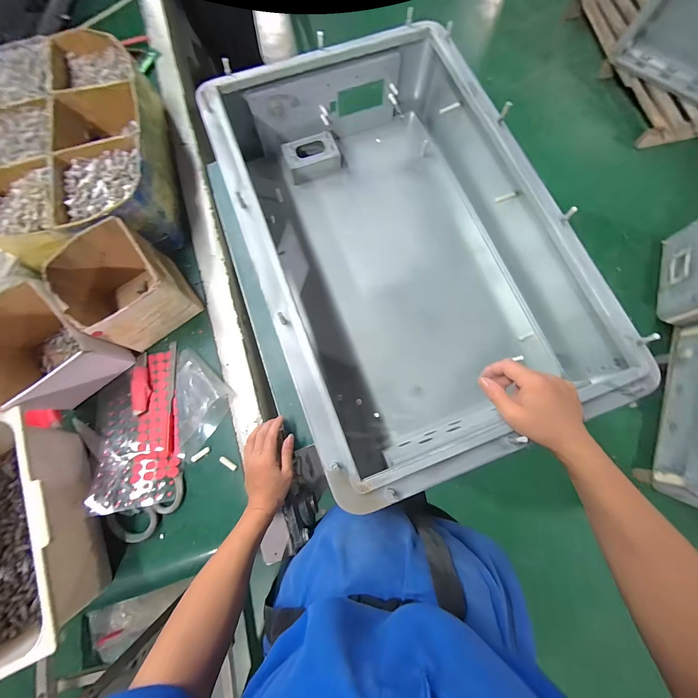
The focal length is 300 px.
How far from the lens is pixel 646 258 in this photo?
1403mm

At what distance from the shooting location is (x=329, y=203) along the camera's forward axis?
55.5 centimetres

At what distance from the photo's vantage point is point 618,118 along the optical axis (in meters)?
1.558

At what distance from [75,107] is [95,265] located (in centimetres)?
30.8

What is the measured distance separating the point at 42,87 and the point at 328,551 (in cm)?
86.4

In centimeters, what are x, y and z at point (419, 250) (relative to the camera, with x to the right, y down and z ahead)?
(12.9, -17.9, 55.0)

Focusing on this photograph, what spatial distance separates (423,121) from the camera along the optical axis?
63.8cm

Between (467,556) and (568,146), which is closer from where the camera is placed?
(467,556)

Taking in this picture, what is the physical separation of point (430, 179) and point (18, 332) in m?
0.752

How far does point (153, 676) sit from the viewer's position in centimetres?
25.3

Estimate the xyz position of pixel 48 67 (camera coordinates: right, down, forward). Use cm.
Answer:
(-52.2, -48.9, 52.4)

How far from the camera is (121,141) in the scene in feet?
1.545

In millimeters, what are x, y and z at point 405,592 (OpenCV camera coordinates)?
(59, 253, 313)

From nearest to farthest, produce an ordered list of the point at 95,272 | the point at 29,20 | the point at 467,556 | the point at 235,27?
the point at 467,556
the point at 95,272
the point at 29,20
the point at 235,27

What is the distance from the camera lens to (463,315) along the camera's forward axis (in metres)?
0.531

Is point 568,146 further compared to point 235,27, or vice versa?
point 568,146

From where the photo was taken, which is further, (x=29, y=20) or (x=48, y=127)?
(x=29, y=20)

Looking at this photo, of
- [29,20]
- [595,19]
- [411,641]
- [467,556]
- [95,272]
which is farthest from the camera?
[595,19]

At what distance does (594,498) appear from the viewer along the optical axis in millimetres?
282

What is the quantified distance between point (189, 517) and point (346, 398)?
0.969 feet

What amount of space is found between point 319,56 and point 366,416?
1.887ft

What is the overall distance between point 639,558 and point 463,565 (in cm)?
17.8

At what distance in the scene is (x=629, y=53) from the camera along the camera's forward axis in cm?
152.5
